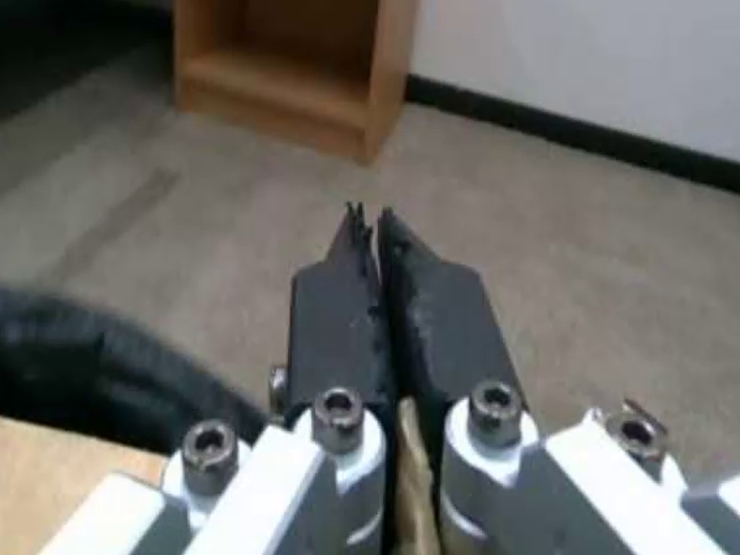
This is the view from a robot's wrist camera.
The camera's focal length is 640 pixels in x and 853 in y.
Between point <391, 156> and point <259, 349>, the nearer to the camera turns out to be point <259, 349>.
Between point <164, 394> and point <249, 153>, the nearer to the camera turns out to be point <164, 394>.
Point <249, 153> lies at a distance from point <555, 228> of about 54 cm.
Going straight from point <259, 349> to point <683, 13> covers 98 cm.
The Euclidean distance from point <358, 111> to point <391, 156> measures 9 cm.
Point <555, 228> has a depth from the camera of 111 cm.
